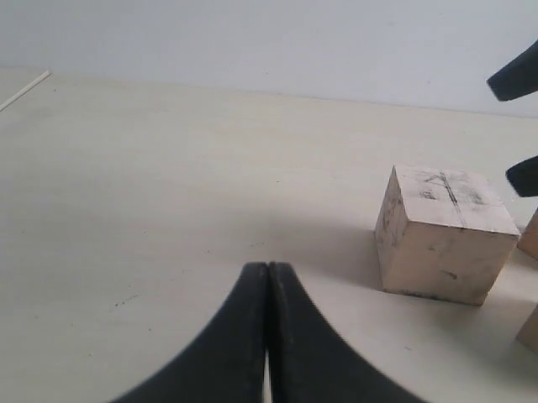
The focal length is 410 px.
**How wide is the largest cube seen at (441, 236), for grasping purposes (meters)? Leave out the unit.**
0.110

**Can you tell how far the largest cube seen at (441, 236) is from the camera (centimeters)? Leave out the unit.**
29.9

